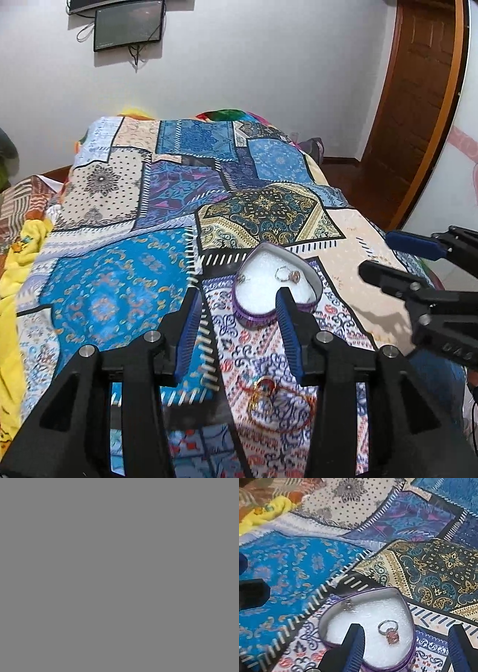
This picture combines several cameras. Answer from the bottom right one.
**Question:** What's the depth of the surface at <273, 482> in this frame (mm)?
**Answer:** ~1084 mm

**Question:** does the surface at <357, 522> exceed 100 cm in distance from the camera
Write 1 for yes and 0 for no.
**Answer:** 0

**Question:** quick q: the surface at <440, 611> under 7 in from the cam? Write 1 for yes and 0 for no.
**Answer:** 0

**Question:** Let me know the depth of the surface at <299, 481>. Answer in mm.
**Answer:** ~1033 mm

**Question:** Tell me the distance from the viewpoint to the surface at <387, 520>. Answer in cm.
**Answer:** ~54.8 cm

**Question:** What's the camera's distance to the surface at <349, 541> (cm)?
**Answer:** ~40.0 cm

